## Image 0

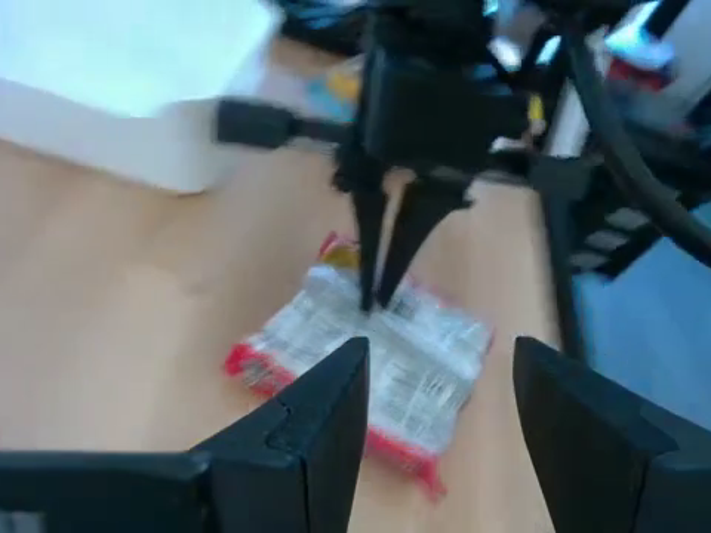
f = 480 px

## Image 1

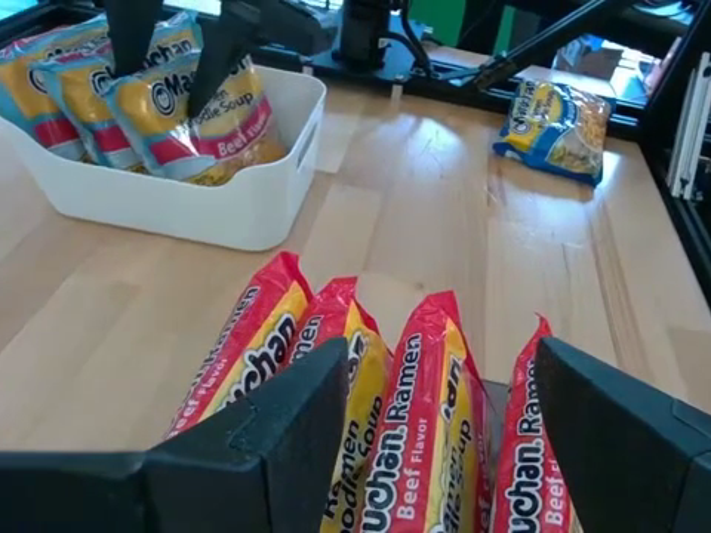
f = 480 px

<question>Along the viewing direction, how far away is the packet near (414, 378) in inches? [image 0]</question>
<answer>approx. 10.8 inches</answer>
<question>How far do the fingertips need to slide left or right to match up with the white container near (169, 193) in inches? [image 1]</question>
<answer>left by 6.5 inches</answer>
